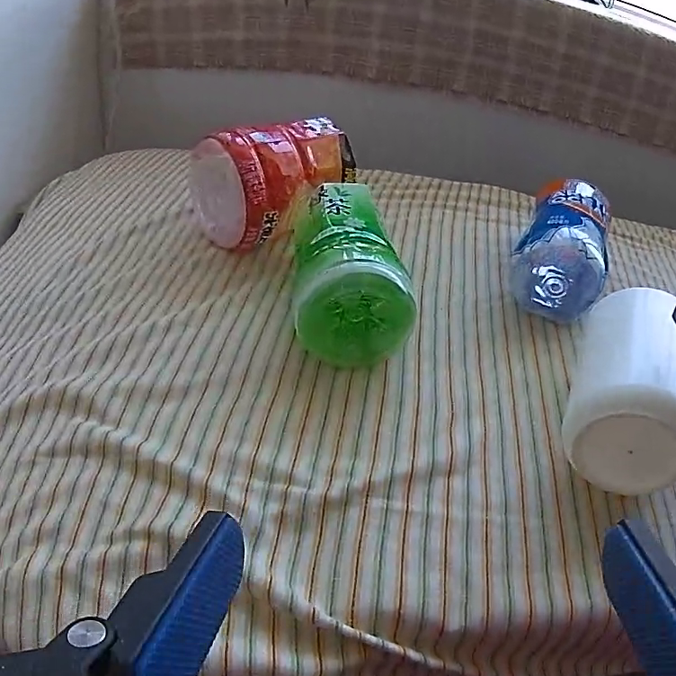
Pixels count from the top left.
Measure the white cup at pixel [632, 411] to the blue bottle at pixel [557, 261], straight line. ~134 millimeters
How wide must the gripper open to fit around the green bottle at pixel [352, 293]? ~59 millimeters
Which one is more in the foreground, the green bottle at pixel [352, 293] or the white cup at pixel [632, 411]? The white cup
